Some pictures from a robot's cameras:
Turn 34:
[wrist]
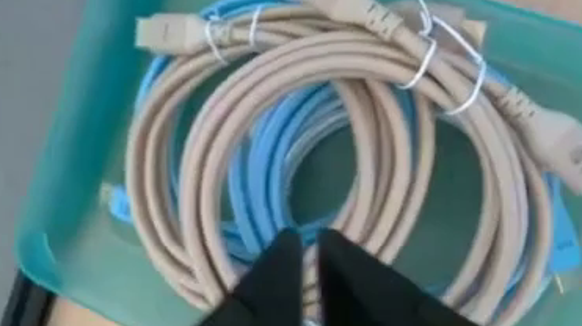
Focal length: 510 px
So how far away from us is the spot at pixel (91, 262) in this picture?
11.1 inches.
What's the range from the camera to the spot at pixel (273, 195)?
8.5 inches.
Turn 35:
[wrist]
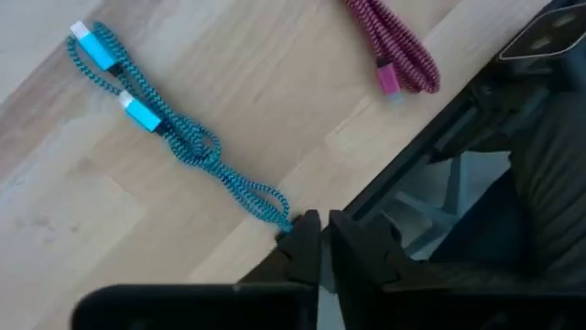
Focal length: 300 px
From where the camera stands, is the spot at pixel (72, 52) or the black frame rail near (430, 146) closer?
The spot at pixel (72, 52).
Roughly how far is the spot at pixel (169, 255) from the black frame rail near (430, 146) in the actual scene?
7.4 inches.
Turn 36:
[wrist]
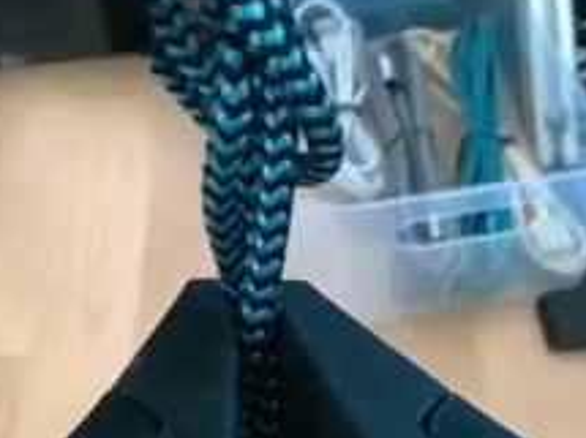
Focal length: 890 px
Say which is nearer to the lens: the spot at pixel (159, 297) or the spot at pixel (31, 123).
The spot at pixel (159, 297).
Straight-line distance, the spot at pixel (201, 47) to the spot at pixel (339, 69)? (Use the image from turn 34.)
2.8 inches.
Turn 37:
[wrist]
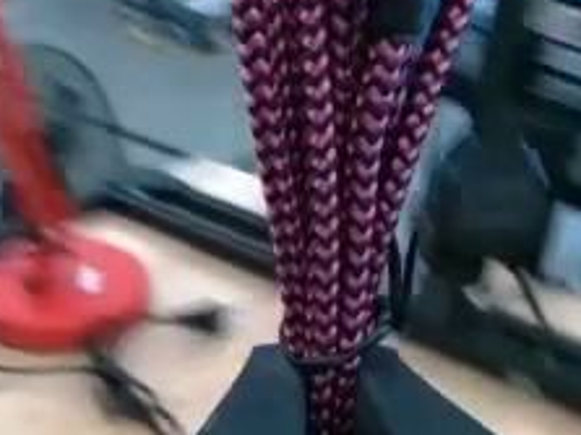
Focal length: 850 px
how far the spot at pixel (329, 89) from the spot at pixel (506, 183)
22.2 inches.
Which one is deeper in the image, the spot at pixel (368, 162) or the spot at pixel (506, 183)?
The spot at pixel (506, 183).
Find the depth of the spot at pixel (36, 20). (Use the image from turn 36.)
3.2 inches.
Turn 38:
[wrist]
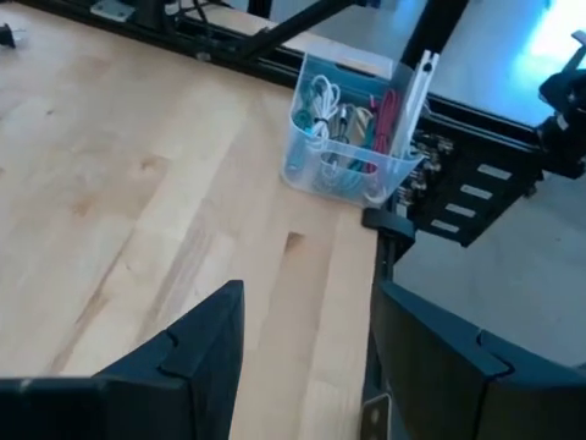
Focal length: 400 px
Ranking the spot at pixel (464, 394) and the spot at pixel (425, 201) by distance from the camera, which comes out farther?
The spot at pixel (425, 201).
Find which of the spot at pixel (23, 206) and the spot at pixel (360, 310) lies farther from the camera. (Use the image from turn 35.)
The spot at pixel (23, 206).
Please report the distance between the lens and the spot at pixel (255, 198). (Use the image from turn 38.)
16.6 inches.
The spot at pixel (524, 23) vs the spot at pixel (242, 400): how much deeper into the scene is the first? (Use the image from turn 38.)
123.0 inches.
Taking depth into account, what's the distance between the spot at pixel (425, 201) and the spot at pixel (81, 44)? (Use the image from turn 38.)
22.2 inches.
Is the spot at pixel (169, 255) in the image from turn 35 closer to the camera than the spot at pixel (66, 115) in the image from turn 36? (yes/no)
Yes.
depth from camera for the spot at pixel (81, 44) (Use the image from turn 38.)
20.5 inches.
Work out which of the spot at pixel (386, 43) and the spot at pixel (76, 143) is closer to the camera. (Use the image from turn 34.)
The spot at pixel (386, 43).
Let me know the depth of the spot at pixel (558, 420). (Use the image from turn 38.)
1.9 inches.
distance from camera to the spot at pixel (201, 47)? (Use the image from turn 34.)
9.0 inches.
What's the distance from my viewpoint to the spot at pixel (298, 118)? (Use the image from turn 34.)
8.6 inches.
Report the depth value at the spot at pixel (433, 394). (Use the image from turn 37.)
3.6 inches.
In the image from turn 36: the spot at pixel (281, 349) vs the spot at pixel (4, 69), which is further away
The spot at pixel (4, 69).
